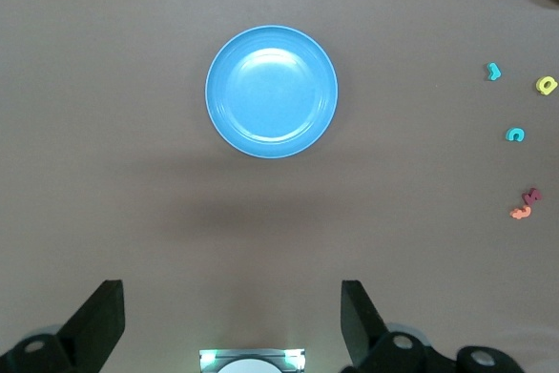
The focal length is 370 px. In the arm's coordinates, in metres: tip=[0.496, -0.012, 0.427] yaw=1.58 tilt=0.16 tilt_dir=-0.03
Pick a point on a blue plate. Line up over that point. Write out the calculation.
Blue plate: pixel (271, 89)
Where the gripper would land: (251, 120)
Gap right in the picture ≈ 0.031 m
Gap up in the picture ≈ 0.048 m
Picture right, in the arm's axes = (cos(yaw), sin(yaw)) = (cos(1.58), sin(1.58)) = (-0.009, 1.000)
Picture up, in the arm's axes = (-sin(yaw), cos(yaw)) = (-1.000, -0.009)
Move = gap right · picture right + gap up · picture up = 0.031 · (-0.009, 1.000) + 0.048 · (-1.000, -0.009) = (-0.048, 0.031) m
Goal = tip + move = (0.496, -0.012) + (-0.048, 0.031) = (0.448, 0.019) m
Length of the move = √((-0.048)² + 0.031²) = 0.057 m
Already lined up (within 0.02 m)? 0.057 ≥ 0.02, so no
